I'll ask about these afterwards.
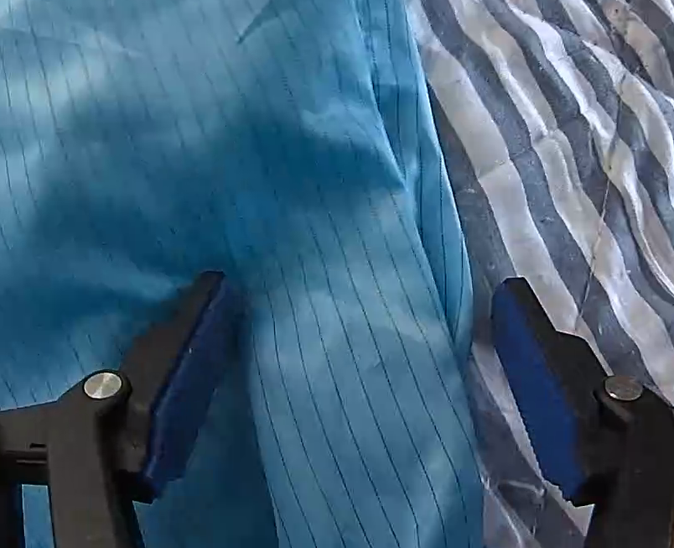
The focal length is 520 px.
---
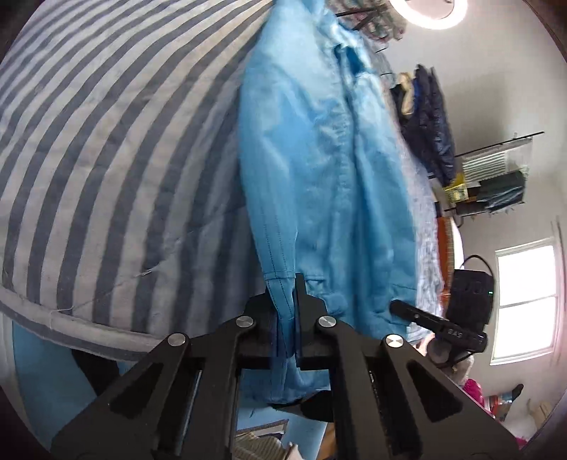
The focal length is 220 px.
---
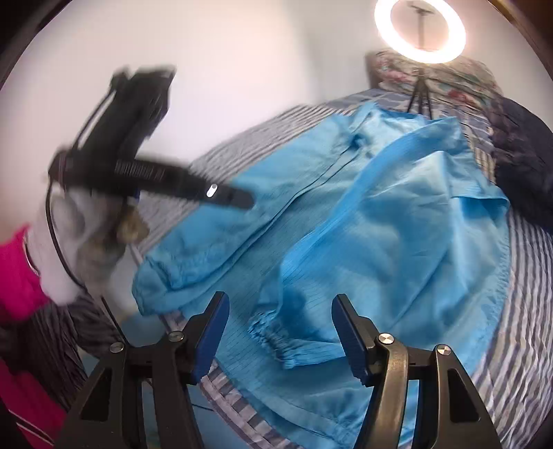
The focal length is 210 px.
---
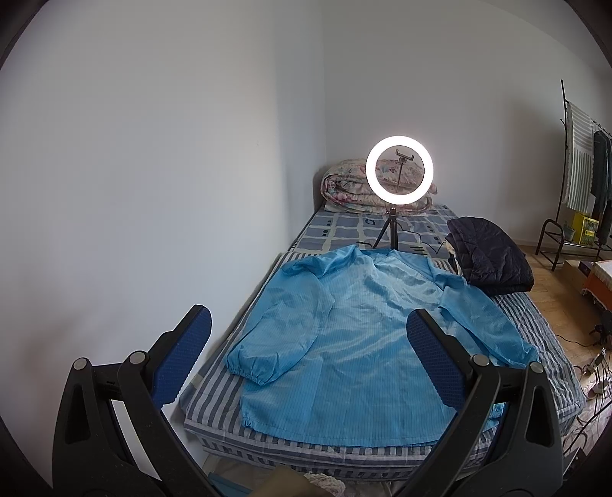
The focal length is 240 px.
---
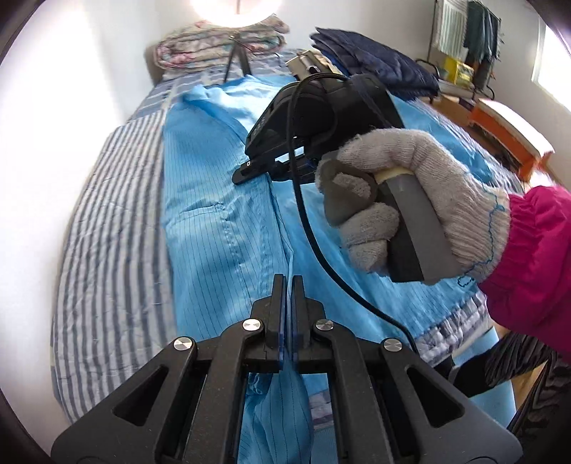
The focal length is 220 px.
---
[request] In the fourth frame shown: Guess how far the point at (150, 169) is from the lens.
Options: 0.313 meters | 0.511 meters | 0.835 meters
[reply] 0.313 meters
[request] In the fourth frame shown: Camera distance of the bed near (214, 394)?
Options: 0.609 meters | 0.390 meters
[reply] 0.390 meters
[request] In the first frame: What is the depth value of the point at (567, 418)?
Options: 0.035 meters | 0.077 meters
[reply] 0.077 meters
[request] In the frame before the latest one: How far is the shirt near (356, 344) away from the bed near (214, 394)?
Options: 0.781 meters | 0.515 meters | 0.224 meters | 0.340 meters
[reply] 0.340 meters
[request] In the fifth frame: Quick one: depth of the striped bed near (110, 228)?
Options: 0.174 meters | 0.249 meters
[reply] 0.249 meters
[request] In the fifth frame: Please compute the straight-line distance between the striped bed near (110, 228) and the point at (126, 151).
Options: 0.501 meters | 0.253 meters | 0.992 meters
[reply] 0.253 meters
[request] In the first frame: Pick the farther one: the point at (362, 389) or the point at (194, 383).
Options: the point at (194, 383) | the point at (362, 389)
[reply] the point at (362, 389)
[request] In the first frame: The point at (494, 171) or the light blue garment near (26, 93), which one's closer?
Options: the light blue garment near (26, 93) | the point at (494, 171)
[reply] the light blue garment near (26, 93)
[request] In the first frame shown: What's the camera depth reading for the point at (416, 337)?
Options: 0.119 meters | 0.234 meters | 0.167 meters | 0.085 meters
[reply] 0.119 meters
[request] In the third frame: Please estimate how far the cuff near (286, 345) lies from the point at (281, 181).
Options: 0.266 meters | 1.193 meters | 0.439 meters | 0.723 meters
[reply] 0.266 meters
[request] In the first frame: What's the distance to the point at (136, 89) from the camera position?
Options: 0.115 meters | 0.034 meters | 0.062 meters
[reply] 0.115 meters
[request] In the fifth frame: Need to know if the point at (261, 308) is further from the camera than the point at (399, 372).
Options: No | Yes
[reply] Yes
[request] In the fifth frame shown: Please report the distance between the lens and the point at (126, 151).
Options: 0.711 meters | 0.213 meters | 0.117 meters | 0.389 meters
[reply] 0.389 meters
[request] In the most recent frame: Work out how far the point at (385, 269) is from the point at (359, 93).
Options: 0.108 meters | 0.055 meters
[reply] 0.108 meters
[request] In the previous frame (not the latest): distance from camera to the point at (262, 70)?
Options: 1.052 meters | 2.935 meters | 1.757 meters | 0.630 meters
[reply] 0.630 meters
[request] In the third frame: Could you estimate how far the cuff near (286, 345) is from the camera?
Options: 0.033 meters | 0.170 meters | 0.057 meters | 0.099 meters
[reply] 0.170 meters
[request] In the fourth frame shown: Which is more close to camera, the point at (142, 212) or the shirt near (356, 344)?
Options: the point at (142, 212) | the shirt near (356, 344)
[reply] the point at (142, 212)
